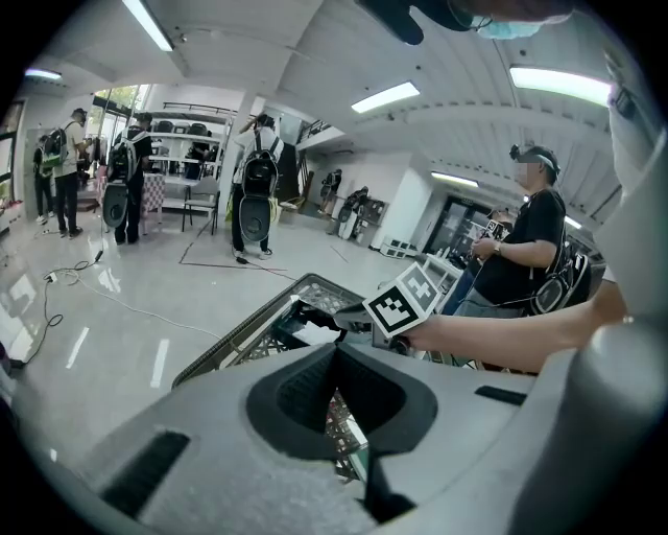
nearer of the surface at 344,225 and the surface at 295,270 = the surface at 295,270
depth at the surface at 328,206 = 5.01 metres
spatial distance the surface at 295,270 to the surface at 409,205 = 3.56 metres
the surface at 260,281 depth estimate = 1.52 metres
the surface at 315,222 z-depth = 4.06 metres
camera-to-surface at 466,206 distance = 3.97 metres
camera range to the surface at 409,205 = 3.85 metres
